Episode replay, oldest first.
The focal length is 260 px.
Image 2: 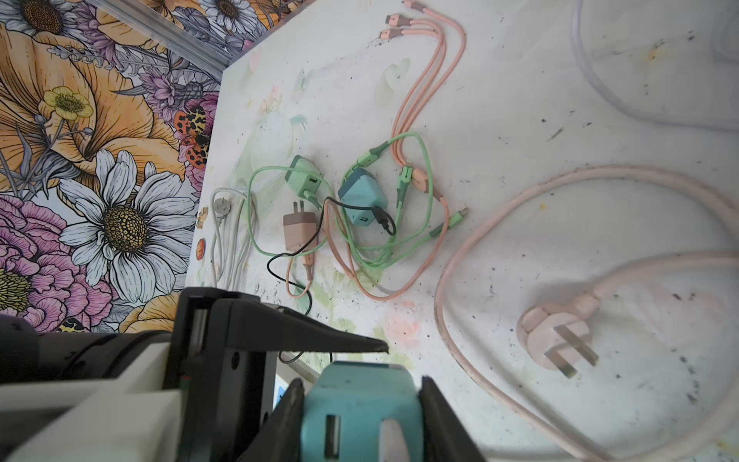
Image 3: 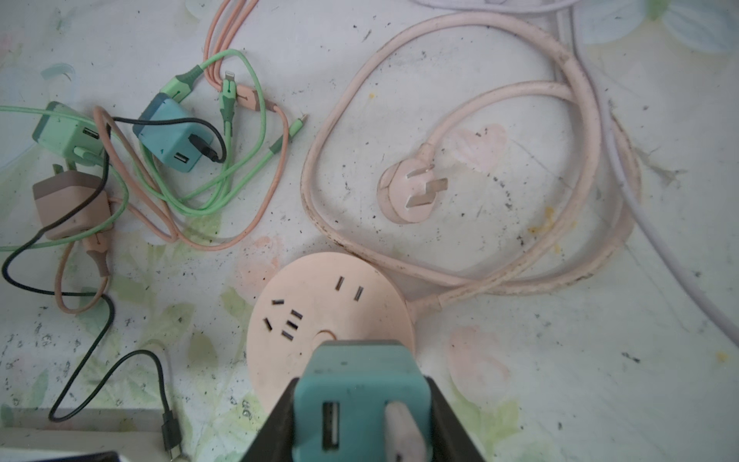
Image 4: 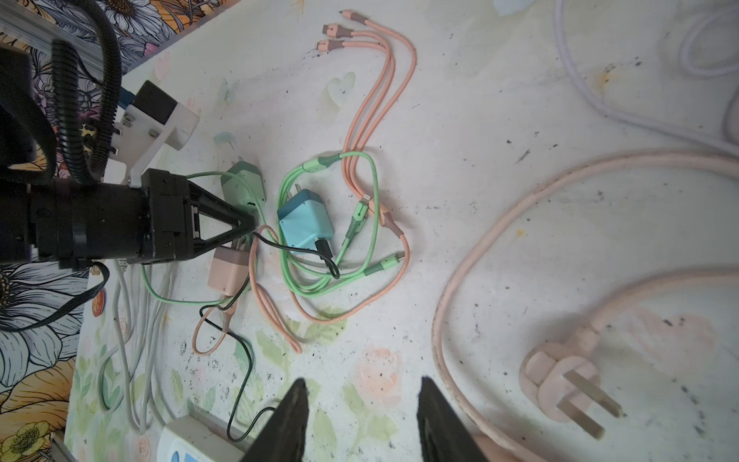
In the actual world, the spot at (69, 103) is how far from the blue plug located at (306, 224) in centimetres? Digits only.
15.7
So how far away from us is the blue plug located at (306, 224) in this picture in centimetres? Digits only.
23.0
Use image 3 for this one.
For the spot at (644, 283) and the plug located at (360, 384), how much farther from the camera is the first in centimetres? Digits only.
6.7
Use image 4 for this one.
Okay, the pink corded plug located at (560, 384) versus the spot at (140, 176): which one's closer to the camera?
pink corded plug located at (560, 384)
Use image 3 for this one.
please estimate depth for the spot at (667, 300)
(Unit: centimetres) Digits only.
14.0
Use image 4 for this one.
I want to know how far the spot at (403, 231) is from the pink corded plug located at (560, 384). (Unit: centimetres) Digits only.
13.2
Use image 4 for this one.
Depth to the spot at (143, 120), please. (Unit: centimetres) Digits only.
21.9
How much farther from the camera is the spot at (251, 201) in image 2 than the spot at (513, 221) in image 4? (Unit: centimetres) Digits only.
29.6
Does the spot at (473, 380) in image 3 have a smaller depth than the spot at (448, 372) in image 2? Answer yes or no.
Yes.
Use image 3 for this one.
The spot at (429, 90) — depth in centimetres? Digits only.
18.7
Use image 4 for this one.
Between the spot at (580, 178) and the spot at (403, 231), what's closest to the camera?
spot at (580, 178)
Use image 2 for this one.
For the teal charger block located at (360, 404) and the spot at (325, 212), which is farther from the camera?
spot at (325, 212)
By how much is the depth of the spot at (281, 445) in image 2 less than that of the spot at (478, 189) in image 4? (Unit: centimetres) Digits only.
12.6
